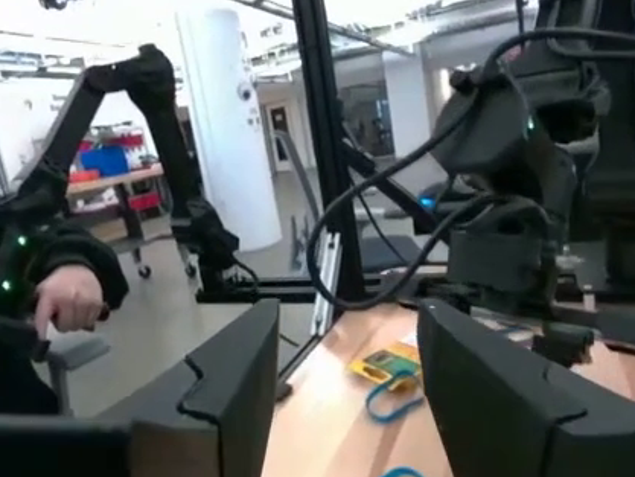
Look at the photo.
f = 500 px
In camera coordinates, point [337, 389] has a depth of 50.3 centimetres.
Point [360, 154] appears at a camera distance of 68.5 centimetres.
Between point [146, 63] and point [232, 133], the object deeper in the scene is point [232, 133].
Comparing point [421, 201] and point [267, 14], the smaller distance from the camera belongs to point [421, 201].
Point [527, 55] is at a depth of 37.1 centimetres.
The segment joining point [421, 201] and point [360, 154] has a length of 10.5 centimetres.
